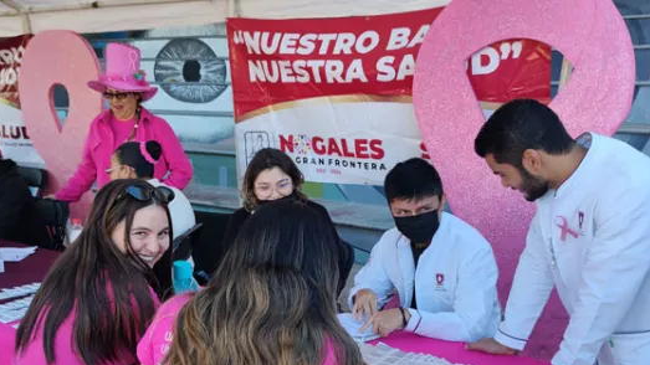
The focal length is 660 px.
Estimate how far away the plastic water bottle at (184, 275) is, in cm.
251.2
